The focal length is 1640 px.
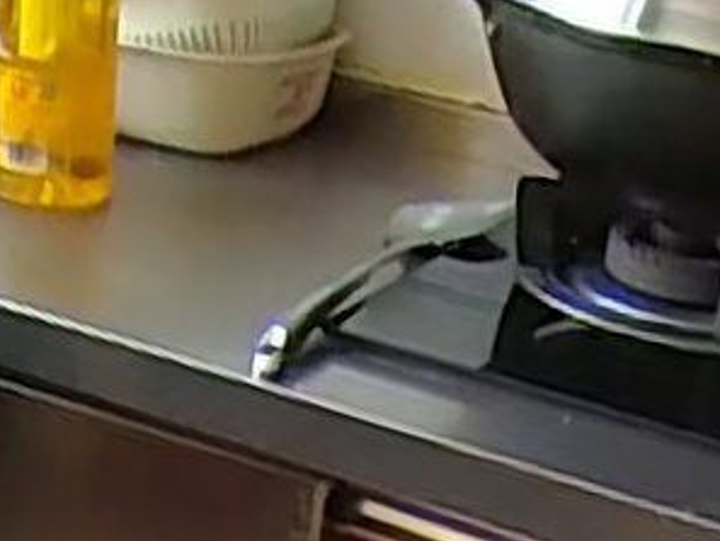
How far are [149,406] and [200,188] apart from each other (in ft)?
1.283

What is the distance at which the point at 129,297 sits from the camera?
1339mm

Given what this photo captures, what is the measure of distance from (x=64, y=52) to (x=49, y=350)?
0.270 meters

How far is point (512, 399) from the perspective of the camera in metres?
0.965

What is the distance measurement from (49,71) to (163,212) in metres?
0.194

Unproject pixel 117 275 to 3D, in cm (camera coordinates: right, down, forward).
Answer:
(-19.5, 0.4, 133.6)

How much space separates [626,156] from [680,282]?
11.3 cm

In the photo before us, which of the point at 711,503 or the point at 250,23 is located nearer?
the point at 711,503

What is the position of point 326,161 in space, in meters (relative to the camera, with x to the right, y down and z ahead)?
(-0.029, -0.095, 1.441)

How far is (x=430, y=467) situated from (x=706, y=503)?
0.159 meters

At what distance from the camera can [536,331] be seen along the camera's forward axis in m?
1.147

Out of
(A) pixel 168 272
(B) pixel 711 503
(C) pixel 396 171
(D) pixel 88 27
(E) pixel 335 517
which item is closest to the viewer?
(B) pixel 711 503

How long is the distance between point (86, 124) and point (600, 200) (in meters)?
0.385

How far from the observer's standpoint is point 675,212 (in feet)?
3.535

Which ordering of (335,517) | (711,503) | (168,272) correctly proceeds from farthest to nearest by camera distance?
(168,272)
(335,517)
(711,503)

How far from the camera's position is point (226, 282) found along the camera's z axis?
4.483 ft

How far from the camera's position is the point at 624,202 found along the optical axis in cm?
110.6

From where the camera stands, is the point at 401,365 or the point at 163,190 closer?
the point at 401,365

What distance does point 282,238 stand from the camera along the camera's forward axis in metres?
1.393

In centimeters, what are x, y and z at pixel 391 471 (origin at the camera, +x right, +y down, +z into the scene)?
(1.8, 11.5, 93.6)

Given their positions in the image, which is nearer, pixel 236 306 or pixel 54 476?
pixel 54 476

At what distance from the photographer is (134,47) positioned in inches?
52.89

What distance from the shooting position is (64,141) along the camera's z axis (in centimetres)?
121.4
